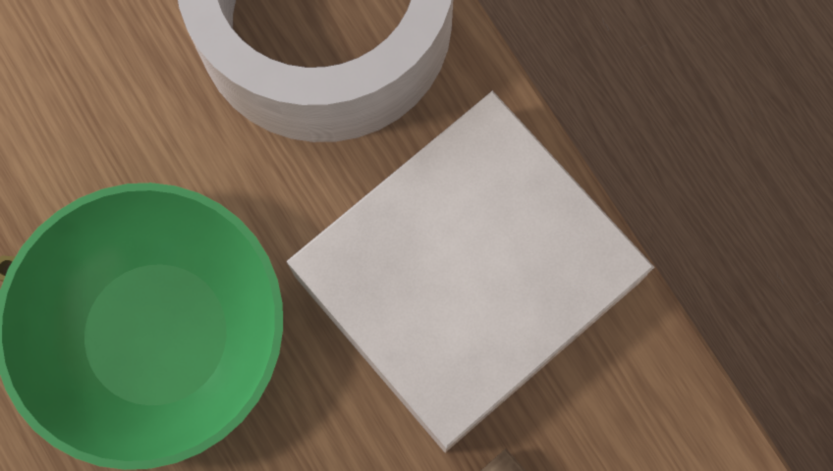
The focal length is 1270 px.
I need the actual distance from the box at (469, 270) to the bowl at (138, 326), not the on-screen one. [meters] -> Roughly 0.132m
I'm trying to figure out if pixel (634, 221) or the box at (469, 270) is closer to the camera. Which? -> The box at (469, 270)
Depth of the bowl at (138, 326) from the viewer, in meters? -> Roughly 0.494m
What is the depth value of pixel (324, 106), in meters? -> Roughly 0.469m
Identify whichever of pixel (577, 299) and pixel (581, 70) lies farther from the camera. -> Pixel (581, 70)
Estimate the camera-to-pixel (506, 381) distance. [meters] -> Roughly 0.459m
